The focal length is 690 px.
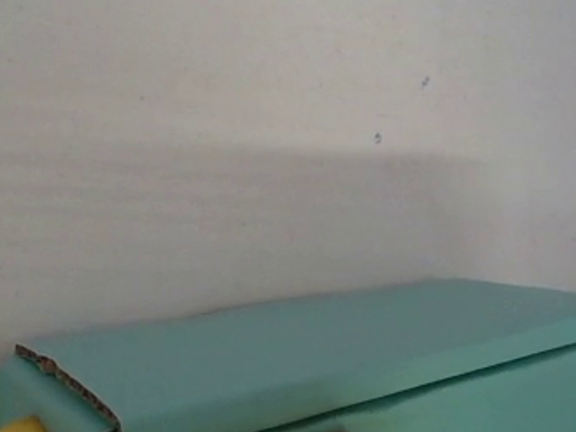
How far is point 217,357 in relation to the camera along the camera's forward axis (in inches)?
3.70

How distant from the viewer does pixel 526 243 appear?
17.7 centimetres

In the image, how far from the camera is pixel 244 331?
0.107 m

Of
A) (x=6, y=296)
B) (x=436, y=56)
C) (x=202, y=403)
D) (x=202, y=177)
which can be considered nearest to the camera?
(x=202, y=403)

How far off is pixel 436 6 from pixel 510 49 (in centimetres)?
2.6

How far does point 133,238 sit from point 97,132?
0.019m

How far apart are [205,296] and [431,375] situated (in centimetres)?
4.2

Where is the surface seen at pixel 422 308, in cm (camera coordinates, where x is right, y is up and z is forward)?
(2.4, -1.7, 12.7)

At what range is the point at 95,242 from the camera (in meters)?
0.110

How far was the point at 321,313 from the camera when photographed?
12.2cm

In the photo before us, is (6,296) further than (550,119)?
No

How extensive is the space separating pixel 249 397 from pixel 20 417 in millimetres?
34

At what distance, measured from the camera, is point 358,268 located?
145 mm

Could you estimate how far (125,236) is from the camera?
0.371 ft

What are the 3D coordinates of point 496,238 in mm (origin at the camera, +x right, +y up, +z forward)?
(48, -5, 170)

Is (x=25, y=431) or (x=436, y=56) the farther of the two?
(x=436, y=56)

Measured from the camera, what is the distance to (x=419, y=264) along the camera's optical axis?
0.155m

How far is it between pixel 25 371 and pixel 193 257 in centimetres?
3.7

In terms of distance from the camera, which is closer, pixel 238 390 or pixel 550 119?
pixel 238 390

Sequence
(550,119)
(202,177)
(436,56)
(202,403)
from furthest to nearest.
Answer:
1. (550,119)
2. (436,56)
3. (202,177)
4. (202,403)

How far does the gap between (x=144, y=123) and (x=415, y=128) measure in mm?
64

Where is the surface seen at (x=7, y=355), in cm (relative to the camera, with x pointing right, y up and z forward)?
(-4.3, -2.2, 10.2)

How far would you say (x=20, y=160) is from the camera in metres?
0.102
